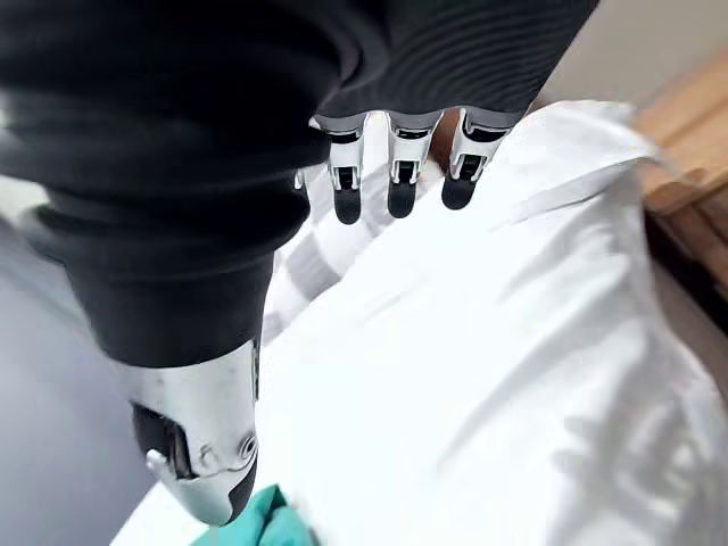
> I'm trying to figure out if the sheet @ (455, 386) or the spot at pixel (602, 484) is closer to the camera. Which?
A. the sheet @ (455, 386) B. the spot at pixel (602, 484)
B.
> Looking at this photo, what's the depth of the spot at pixel (324, 291)?
A. 71.9 cm B. 157.8 cm
A.
> Determine the additional camera distance of the spot at pixel (411, 321) over the spot at pixel (229, 488).
A. 27.3 cm B. 13.6 cm
A.
> How far back from the lens is the spot at pixel (406, 212)?
A. 19.2 cm B. 29.1 cm C. 44.0 cm
A.
> What's the depth of the spot at pixel (482, 432) in this frame?
A. 20.9 cm B. 9.7 cm C. 45.3 cm
A.
> Could you check if the spot at pixel (569, 332) is closer to the camera than 48 cm?
A. Yes B. No
A.
